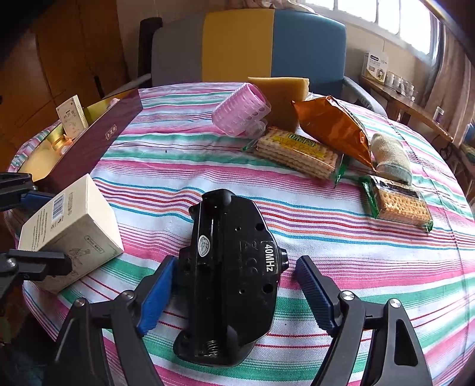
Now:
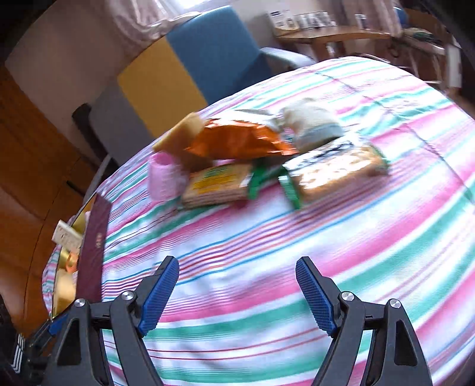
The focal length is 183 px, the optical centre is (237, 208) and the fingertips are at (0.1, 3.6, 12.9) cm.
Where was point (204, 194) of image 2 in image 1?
[287, 151]
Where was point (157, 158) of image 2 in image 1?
[252, 89]
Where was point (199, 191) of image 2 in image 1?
[282, 145]
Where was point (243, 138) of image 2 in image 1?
[347, 132]
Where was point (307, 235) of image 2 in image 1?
[372, 242]
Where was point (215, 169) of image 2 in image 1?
[300, 138]
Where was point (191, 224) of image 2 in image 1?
[253, 170]
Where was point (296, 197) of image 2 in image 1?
[375, 207]
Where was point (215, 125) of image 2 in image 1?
[335, 104]
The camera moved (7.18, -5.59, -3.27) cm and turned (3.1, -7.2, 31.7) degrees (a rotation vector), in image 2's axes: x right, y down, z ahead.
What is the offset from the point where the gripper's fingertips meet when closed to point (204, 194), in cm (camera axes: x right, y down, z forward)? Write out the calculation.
Same point in image 1: (287, 151)
Lens distortion: small
Without the rotation = (287, 151) rotated by (-3.1, 7.2, -31.7) degrees = (274, 136)
Shift in x = 274 - 204 = 70 px
Pixels from centre = 274 - 237 = 37 px
Depth = (focal length × move right - pixels from centre × move ahead) / shift = (183 × 7.18 - 37 × (-3.27)) / 70 = (1313.94 - (-120.99)) / 70 = 1434.93 / 70 = 20.5 cm
Right of the camera = (x - centre x) × depth / focal length = (204 - 237) × 20.5 / 183 = -3.7 cm
Down from the camera = (y - centre y) × depth / focal length = (194 - 208) × 20.5 / 183 = -1.6 cm
Offset = (right, down, depth) - fingertips = (-3.7, -1.6, 20.5) - (0.1, 3.6, 12.9) = (-3.8, -5.2, 7.6) cm
Would the fingertips close on that exact spot? no
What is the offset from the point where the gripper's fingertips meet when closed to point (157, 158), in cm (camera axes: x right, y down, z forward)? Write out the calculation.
Same point in image 1: (252, 89)
Lens distortion: significant, but it mostly cancels in the depth
Without the rotation = (252, 89) rotated by (-3.1, 7.2, -31.7) degrees = (213, 106)
Shift in x = 213 - 157 = 56 px
Pixels from centre = 213 - 237 = -24 px
Depth = (focal length × move right - pixels from centre × move ahead) / shift = (183 × 7.18 - (-24) × (-3.27)) / 56 = (1313.94 - 78.48) / 56 = 1235.46 / 56 = 22.1 cm
Right of the camera ≈ -10.6 cm
Down from the camera ≈ -6.7 cm
Offset = (right, down, depth) - fingertips = (-10.6, -6.7, 22.1) - (0.1, 3.6, 12.9) = (-10.7, -10.3, 9.2) cm
Would the fingertips close on that exact spot? no
